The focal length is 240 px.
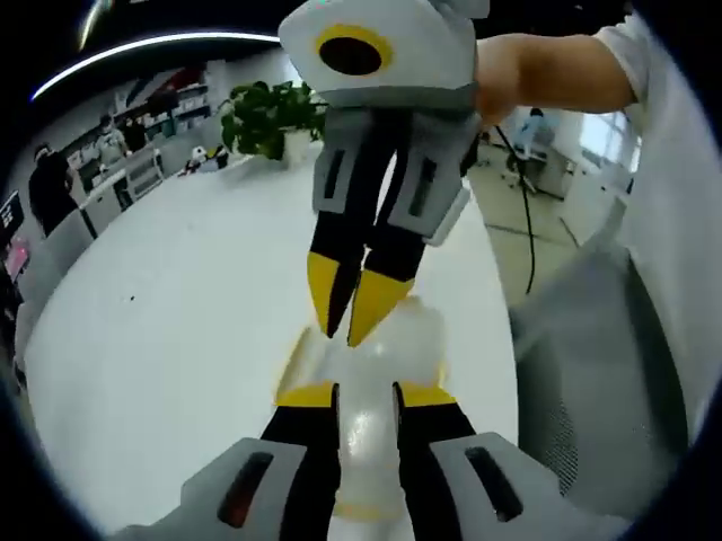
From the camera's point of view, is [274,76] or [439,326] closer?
[439,326]

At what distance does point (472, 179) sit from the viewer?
106.83 inches

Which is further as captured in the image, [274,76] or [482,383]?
[274,76]

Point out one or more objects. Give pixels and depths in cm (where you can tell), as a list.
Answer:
- yellow latch (296,353)
- potted plant (267,120): 49.4 cm
- round white table (169,317): 25.7 cm
- clear plastic food container (372,373)

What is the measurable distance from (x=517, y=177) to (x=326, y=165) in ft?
11.860

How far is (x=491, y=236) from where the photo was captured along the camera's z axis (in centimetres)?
181.3

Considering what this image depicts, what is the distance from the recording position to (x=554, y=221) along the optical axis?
6.971ft

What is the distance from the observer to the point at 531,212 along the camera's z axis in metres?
2.213

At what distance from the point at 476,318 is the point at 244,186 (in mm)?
624

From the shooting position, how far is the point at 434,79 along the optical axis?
67 millimetres

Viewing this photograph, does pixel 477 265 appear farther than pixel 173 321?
Yes

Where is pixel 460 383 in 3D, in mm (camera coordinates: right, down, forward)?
(98, 117, 217)

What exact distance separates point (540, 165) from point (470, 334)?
3373mm

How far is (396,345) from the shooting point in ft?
0.826

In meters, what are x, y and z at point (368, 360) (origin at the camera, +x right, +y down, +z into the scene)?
(0.001, 0.093, 0.239)

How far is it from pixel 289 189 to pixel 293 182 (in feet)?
0.161

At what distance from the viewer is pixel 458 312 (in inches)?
11.20

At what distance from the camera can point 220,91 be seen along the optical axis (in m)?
3.393
